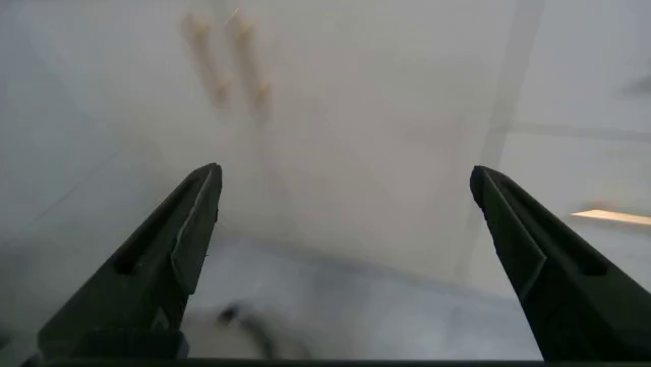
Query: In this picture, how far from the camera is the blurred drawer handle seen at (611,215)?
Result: 0.542 m
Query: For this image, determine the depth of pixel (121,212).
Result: 0.888 m
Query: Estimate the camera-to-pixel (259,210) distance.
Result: 0.869 m
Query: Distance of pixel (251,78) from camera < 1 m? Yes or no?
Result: yes
